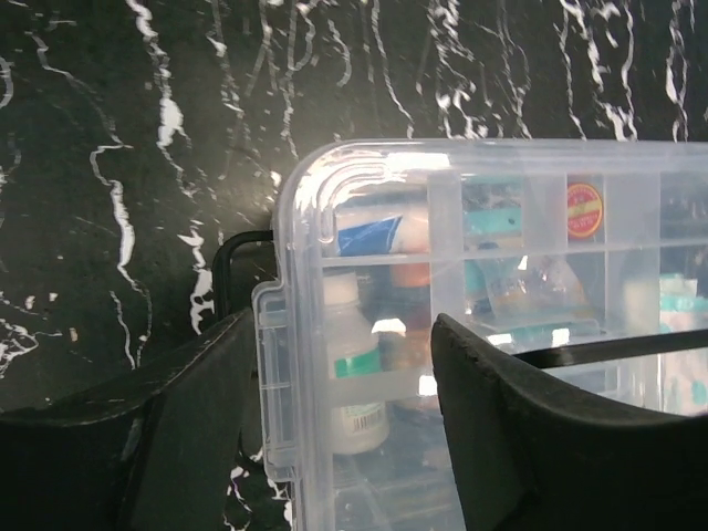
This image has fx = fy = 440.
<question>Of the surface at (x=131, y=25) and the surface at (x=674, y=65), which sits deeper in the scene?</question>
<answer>surface at (x=674, y=65)</answer>
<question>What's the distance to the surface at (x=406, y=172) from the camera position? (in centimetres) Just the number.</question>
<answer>15.2</answer>
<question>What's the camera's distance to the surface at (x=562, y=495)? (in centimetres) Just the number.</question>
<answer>6.1</answer>
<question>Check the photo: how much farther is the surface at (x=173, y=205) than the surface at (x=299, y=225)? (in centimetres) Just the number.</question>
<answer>11.2</answer>
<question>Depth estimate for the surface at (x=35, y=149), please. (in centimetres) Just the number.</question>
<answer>23.4</answer>
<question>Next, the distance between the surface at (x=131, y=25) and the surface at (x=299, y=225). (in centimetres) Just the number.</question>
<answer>19.2</answer>
